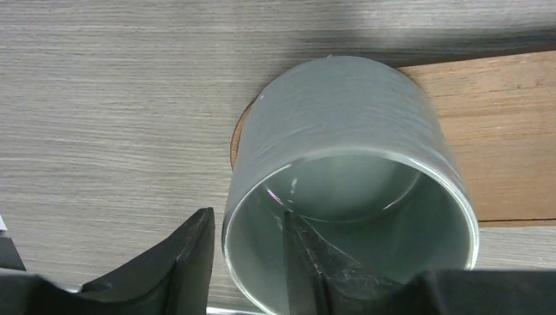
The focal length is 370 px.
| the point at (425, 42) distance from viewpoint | 203 mm |
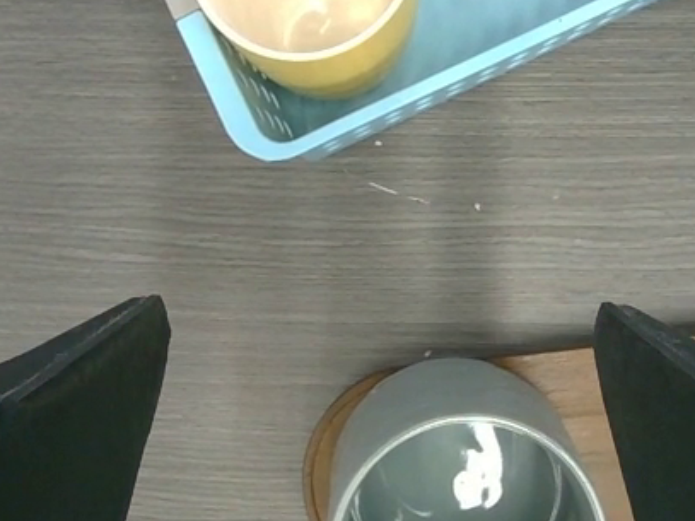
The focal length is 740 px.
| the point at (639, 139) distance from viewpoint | 336 mm |
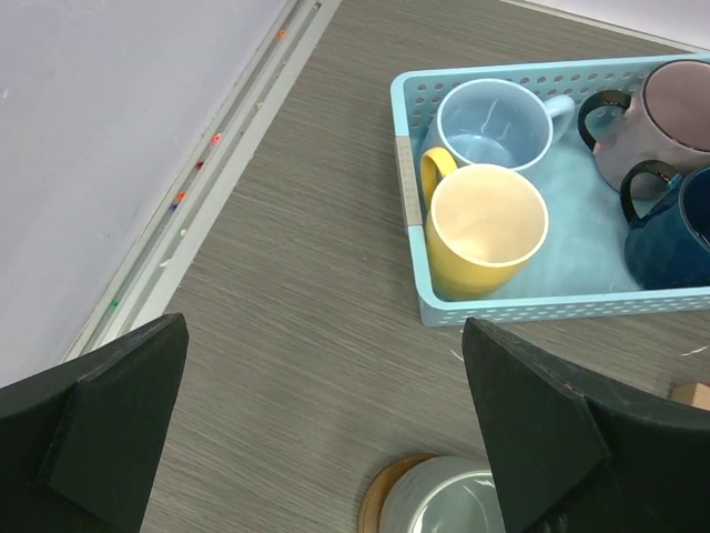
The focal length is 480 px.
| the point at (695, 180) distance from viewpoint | 370 mm |
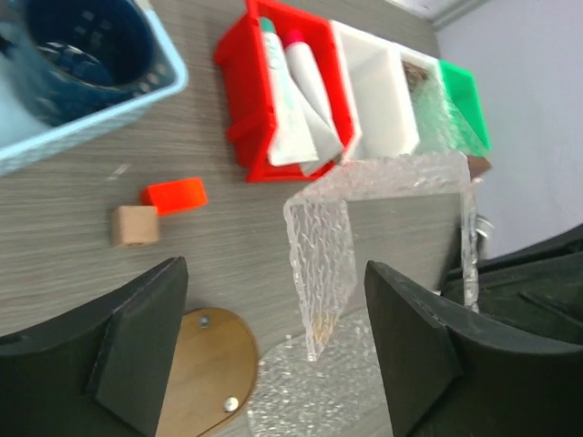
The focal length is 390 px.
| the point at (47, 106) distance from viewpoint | 278 mm |
